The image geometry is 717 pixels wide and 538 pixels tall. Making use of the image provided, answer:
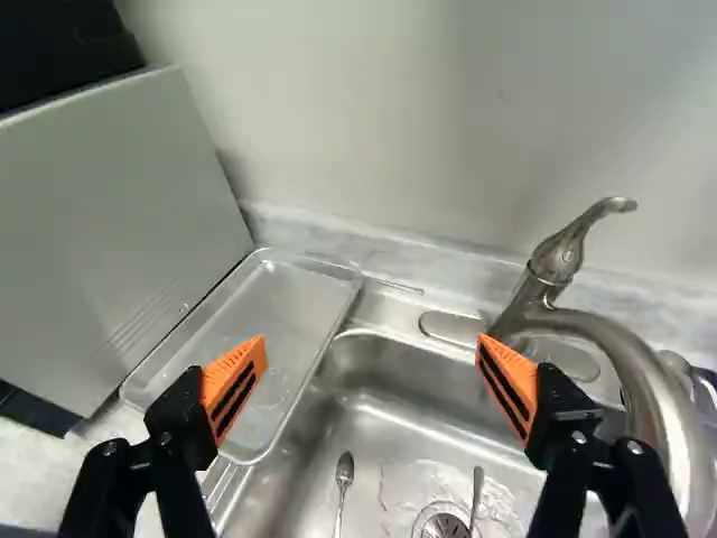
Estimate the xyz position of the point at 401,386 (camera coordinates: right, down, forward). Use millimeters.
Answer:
(61, 192, 489)

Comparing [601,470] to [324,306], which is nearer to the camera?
[601,470]

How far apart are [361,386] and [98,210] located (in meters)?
0.46

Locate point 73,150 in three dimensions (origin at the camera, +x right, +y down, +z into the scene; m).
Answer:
(-0.284, -0.126, 0.246)

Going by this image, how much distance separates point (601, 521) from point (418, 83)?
2.281 ft

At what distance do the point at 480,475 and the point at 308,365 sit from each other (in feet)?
1.20

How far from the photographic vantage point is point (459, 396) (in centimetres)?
45.0

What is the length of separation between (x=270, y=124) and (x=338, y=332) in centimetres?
34.1

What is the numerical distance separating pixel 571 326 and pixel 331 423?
42.2cm

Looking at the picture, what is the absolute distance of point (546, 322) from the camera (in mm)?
289

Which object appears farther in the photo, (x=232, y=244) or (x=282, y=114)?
(x=232, y=244)

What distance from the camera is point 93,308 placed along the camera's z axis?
297 mm

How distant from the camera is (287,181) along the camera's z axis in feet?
1.55

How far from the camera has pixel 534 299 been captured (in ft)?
1.02

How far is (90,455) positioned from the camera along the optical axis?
0.10 m

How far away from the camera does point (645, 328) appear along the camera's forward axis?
39.9 centimetres

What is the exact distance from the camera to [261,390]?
1.203ft

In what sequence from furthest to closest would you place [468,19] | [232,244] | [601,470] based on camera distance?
[232,244]
[468,19]
[601,470]

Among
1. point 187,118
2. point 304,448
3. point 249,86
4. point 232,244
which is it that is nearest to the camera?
point 187,118

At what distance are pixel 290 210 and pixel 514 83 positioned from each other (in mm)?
388

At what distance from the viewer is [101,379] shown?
322mm

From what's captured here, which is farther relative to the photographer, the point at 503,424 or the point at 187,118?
the point at 503,424

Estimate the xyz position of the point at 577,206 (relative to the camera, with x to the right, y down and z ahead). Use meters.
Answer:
(0.274, -0.098, 0.345)
